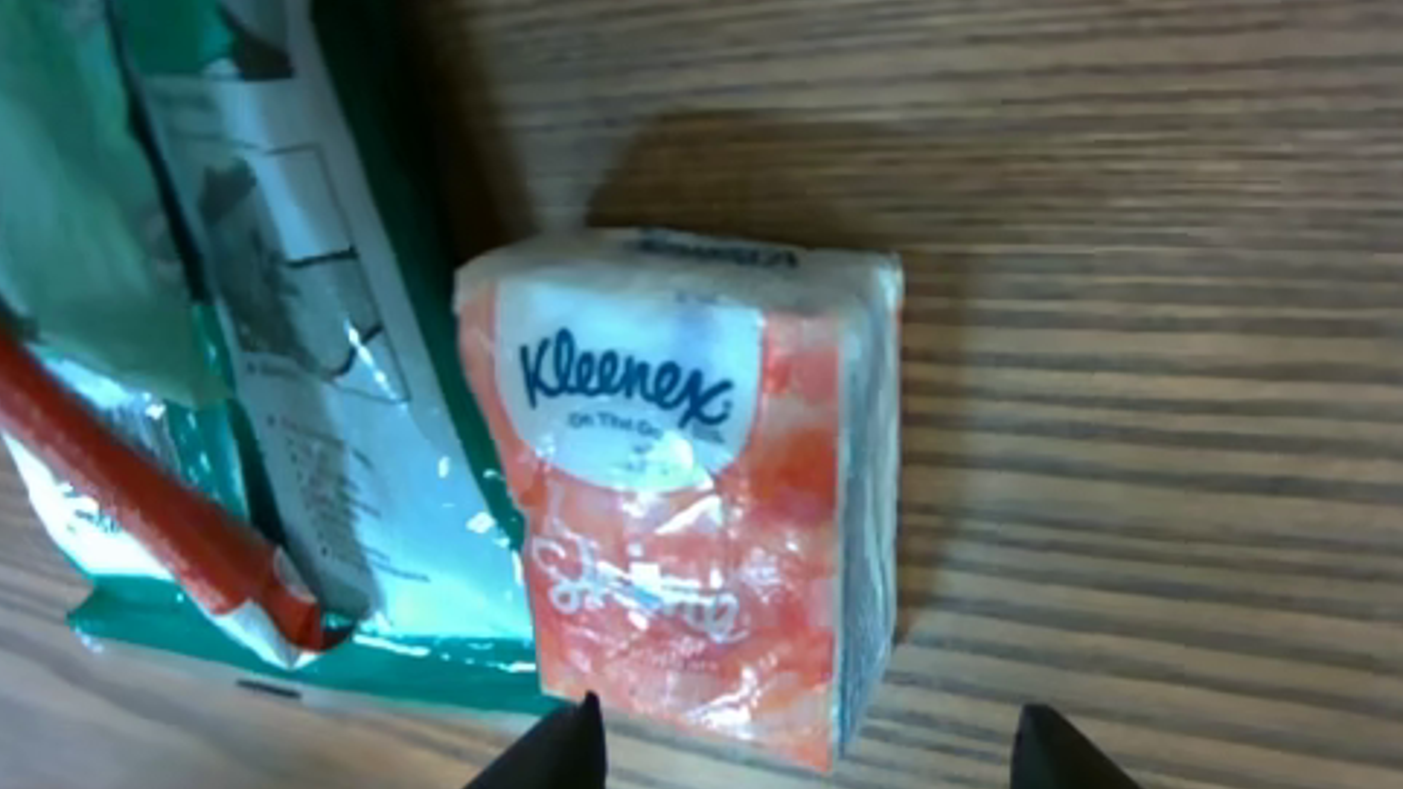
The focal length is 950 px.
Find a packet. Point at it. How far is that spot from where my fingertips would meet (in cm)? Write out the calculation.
Where the fingertips would meet: pixel (803, 750), depth ~ 9.5 cm
Packet: pixel (682, 359), depth ~ 11.0 cm
Forward = object depth - fingertip depth = 11.0 - 9.5 = 1.5 cm
Right of the fingertips ~ -1.4 cm
Down from the fingertips ~ -4.0 cm
Distance = sqrt(forward**2 + right**2 + down**2) = sqrt(1.5**2 + (-1.4)**2 + (-4.0)**2) = 4.5 cm
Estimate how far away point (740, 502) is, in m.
0.115
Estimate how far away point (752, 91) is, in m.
0.121
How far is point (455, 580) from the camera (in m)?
0.167
